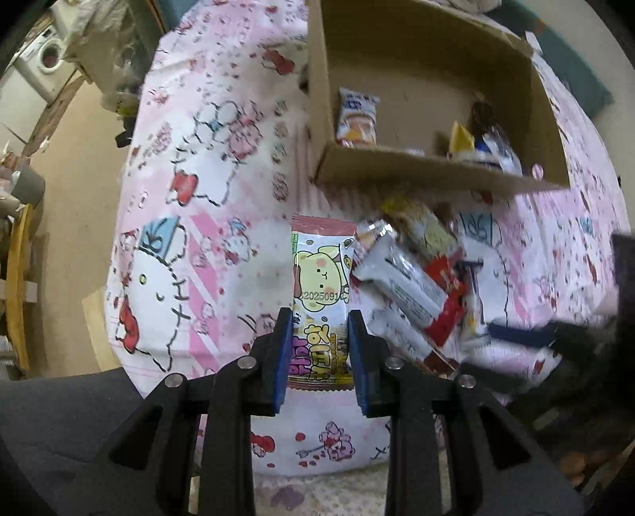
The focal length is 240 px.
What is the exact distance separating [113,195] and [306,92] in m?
0.873

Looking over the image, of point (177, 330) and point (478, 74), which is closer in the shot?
point (177, 330)

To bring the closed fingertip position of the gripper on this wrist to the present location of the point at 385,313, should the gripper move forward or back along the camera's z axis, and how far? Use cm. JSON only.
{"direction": "forward", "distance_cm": 6.5}

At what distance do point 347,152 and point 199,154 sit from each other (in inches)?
6.40

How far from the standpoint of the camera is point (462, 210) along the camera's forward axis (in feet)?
0.761

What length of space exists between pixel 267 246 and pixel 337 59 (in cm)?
22.8

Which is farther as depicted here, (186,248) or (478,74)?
(478,74)

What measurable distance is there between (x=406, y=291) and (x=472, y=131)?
0.226 meters

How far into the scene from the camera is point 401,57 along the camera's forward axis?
0.215 metres

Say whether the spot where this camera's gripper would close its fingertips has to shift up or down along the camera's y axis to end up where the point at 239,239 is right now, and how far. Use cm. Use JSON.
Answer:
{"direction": "up", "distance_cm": 4.7}

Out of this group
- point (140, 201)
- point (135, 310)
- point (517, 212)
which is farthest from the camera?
point (517, 212)

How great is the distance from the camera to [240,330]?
181 millimetres

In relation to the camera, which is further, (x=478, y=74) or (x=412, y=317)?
(x=478, y=74)

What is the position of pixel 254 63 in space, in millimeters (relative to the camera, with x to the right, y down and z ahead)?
(-86, -255, 244)

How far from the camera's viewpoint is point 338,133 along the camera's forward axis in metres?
0.196

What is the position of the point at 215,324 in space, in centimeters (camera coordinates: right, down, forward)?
(-8.4, 5.6, 18.0)

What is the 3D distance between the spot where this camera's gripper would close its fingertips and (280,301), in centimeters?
6.7

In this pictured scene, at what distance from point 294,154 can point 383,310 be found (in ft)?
0.533

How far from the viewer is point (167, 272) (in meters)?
0.182

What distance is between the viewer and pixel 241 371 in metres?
0.072

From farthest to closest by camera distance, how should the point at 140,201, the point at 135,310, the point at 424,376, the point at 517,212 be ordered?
the point at 517,212 > the point at 140,201 > the point at 135,310 > the point at 424,376

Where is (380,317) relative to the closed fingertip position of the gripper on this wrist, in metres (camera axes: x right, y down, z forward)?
(0.051, 0.017, 0.063)

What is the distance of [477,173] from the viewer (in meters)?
0.151

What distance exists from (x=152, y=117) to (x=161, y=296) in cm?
24.6

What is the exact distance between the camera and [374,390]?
6.8 centimetres

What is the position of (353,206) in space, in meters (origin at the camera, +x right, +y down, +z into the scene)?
(0.031, -0.044, 0.216)

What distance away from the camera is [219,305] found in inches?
7.22
